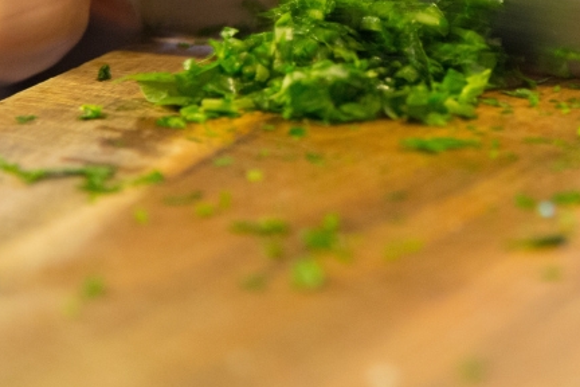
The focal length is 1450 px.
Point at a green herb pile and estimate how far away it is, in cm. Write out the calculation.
Location: (345, 61)
Edge pixels: (141, 85), (498, 45)
Apparent size = √((498 − 141)² + (85 − 45)²) = 359 px
Real size ≈ 7.6 cm
Depth = focal length × real size ÷ apparent size = 1450 × 7.6 ÷ 359 = 30.7 cm
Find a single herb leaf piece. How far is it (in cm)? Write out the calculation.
Location: (439, 144)
Edge pixels: (402, 145), (479, 143)
Apparent size = √((479 − 402)² + (145 − 143)²) = 77 px
Real size ≈ 1.5 cm
Depth = focal length × real size ÷ apparent size = 1450 × 1.5 ÷ 77 = 28.2 cm
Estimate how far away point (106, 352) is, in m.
0.22
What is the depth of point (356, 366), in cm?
21.6
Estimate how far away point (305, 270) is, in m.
0.23
